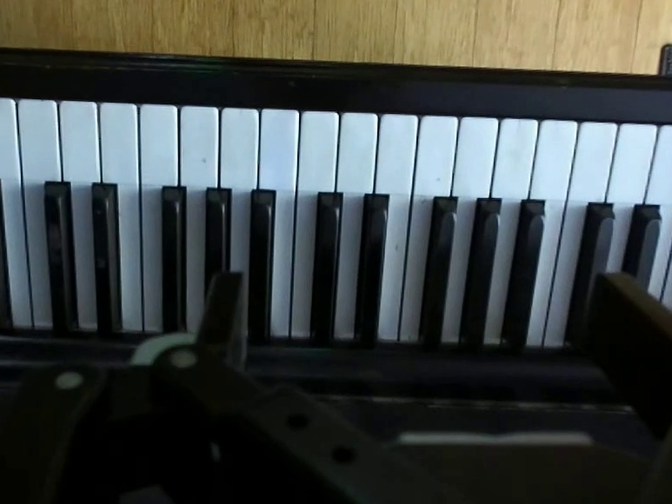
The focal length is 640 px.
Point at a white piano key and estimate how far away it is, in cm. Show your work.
Location: (438, 129)
Endpoints: (415, 341), (439, 116)
Apparent span = √((439 − 415)² + (341 − 116)²) = 226 px
Actual span ≈ 14.4 cm
Depth = focal length × actual span ÷ apparent span = 640 × 14.4 ÷ 226 = 40.8 cm
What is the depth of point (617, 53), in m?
1.08
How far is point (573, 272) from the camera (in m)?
0.40
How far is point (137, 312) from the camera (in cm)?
40.8
